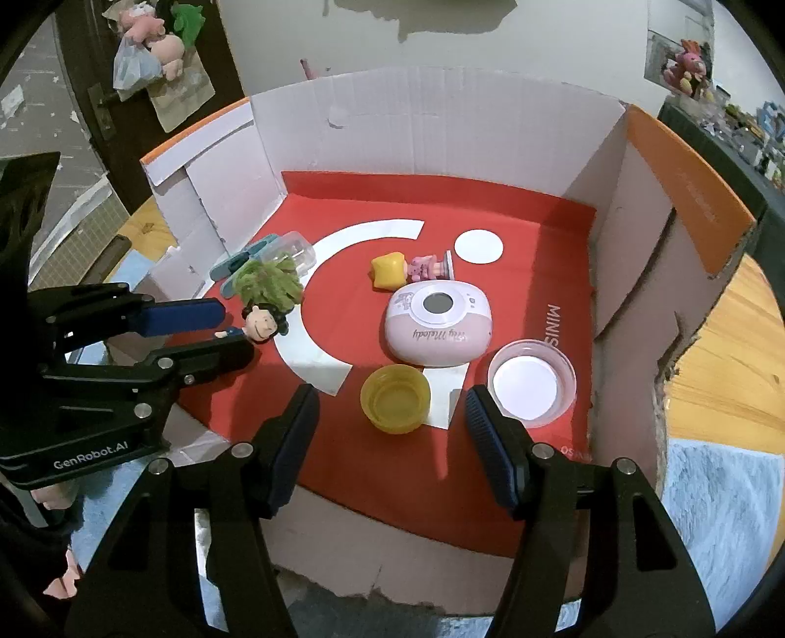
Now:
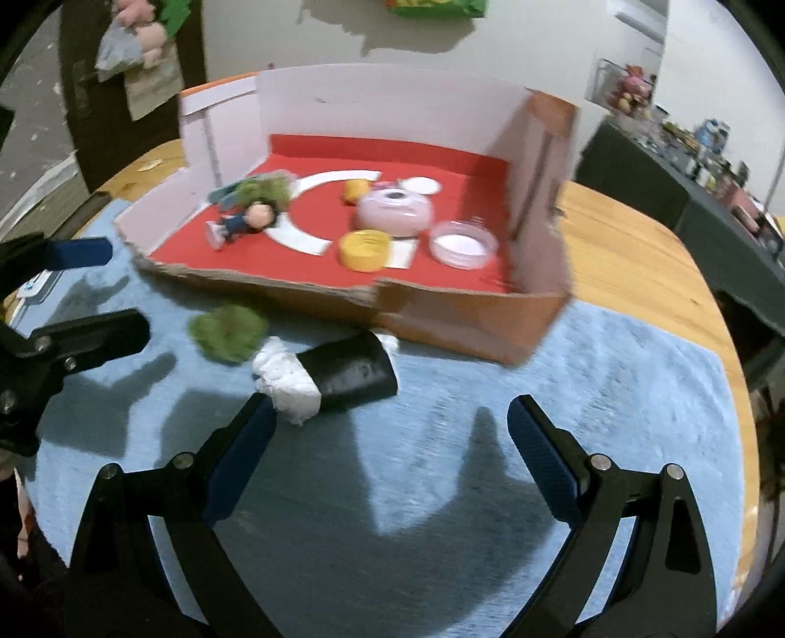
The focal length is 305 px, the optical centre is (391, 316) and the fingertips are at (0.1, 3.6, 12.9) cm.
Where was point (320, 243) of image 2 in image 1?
[338, 372]
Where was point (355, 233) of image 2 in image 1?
[383, 370]
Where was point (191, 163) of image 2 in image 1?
[179, 239]
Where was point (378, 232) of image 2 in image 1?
[412, 370]
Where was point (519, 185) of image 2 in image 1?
[610, 251]
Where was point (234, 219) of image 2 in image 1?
[229, 334]
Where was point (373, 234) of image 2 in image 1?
[406, 375]
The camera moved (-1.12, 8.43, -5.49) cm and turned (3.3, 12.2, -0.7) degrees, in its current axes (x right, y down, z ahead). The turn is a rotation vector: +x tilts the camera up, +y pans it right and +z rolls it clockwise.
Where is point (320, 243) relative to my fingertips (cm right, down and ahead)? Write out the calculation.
In image 1: (338, 372)
Lens distortion: small
With the camera's turn undone = (338, 372) rotated by (-3.3, -12.2, 0.7) degrees = (265, 394)
Parallax in y = 394 - 243 = 151 px
Pixels from centre = 394 - 316 = 78 px
Depth = (focal length * move down - pixels from centre * move ahead) / parallax = (305 * 8.43 - 78 * (-5.49)) / 151 = (2571.15 - (-428.22)) / 151 = 2999.37 / 151 = 19.9 cm
Right of the camera ~ -4.8 cm
Down from the camera ~ -4.9 cm
From the fingertips = (right, down, depth) - fingertips = (-4.8, -4.9, 19.9) - (0.1, 3.6, 12.9) = (-4.9, -8.5, 7.0) cm
Between the fingers? no
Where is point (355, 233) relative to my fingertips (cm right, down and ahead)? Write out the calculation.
In image 1: (383, 370)
Lens distortion: small
With the camera's turn undone = (383, 370) rotated by (-3.3, -12.2, 0.7) degrees = (315, 390)
Parallax in y = 390 - 233 = 157 px
Pixels from centre = 390 - 316 = 74 px
Depth = (focal length * move down - pixels from centre * move ahead) / parallax = (305 * 8.43 - 74 * (-5.49)) / 157 = (2571.15 - (-406.26)) / 157 = 2977.41 / 157 = 19.0 cm
Right of the camera = (x - centre x) * depth / focal length = (355 - 391) * 19.0 / 305 = -2.2 cm
Down from the camera = (y - centre y) * depth / focal length = (233 - 316) * 19.0 / 305 = -5.2 cm
From the fingertips = (right, down, depth) - fingertips = (-2.2, -5.2, 19.0) - (0.1, 3.6, 12.9) = (-2.3, -8.8, 6.1) cm
Between the fingers? no
